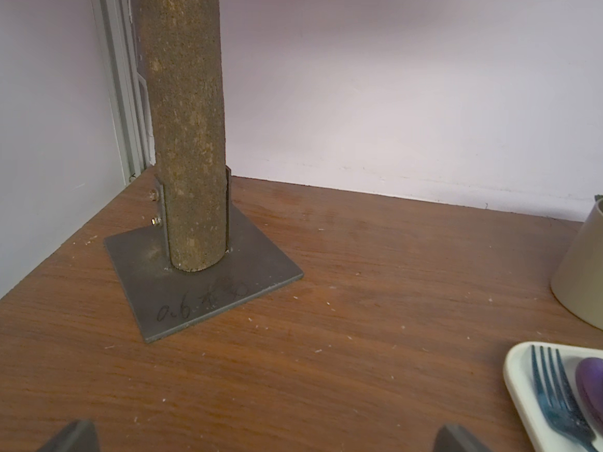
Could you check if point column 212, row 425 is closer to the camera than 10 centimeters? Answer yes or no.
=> no
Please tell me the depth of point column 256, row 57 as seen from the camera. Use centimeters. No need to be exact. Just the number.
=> 43
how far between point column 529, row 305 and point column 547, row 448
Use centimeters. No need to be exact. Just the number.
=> 14
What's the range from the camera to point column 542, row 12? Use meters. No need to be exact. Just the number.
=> 0.39
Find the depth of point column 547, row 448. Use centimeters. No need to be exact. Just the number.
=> 23
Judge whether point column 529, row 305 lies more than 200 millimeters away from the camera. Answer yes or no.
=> yes
